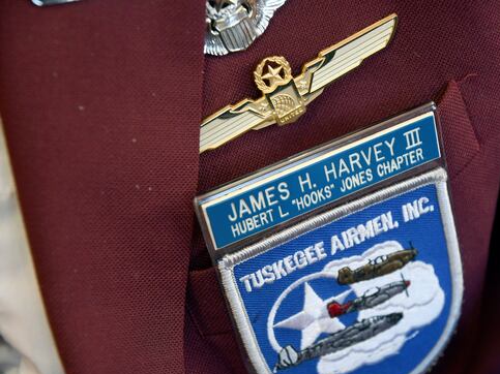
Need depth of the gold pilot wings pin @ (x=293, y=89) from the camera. approximately 0.339 m
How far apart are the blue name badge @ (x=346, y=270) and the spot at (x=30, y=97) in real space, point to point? approximately 0.115 m
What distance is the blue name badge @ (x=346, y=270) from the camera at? approximately 0.364 m
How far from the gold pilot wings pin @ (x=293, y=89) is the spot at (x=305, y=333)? approximately 0.083 m
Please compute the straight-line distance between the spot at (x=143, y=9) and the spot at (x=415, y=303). approximately 0.140 m
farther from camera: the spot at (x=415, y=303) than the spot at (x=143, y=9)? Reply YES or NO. YES
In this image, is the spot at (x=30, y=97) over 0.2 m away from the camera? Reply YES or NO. YES
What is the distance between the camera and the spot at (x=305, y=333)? approximately 0.370 m
